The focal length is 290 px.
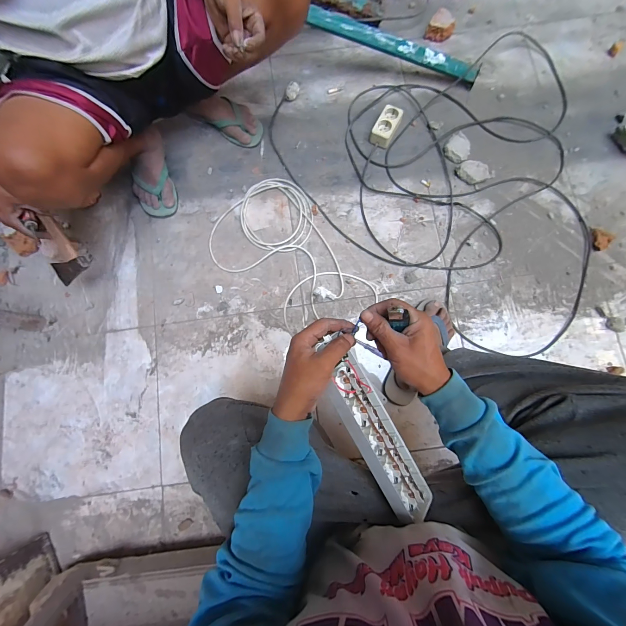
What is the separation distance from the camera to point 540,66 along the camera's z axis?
2.933 feet

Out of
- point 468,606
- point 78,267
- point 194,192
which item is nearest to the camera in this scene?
point 468,606

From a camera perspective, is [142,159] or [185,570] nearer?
[185,570]

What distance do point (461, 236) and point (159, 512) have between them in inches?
41.05

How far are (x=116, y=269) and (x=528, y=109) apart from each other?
4.263 ft

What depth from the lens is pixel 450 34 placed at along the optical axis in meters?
0.894

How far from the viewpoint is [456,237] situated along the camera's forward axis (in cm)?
79.7

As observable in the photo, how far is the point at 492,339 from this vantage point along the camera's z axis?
75.0cm

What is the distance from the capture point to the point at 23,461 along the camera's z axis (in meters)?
0.713

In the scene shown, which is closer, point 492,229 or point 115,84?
point 115,84

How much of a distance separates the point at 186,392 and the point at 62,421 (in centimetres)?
31.5

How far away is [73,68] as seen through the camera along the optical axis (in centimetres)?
54.2

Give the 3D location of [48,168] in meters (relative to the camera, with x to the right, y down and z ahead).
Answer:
(-0.427, -0.234, 0.467)

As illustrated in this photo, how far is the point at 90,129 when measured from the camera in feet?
1.753

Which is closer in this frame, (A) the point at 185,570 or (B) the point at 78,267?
(A) the point at 185,570

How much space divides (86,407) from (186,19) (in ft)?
2.968

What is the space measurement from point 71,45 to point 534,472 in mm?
956

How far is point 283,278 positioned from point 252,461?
0.523 meters

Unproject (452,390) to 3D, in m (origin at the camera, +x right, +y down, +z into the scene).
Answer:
(0.156, 0.087, 0.323)

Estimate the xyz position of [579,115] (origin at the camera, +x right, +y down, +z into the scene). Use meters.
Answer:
(0.792, -0.585, 0.857)

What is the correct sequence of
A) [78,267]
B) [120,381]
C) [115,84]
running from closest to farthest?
[115,84]
[78,267]
[120,381]

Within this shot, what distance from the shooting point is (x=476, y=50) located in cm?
90.4

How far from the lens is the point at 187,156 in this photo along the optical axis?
33.24 inches
